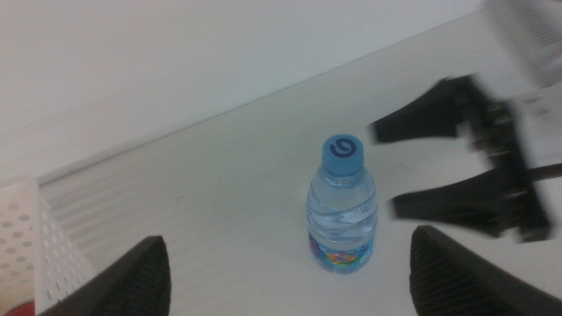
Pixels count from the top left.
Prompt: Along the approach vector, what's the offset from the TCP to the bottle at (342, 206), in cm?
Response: 19.4 cm

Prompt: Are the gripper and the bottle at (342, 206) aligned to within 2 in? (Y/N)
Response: N

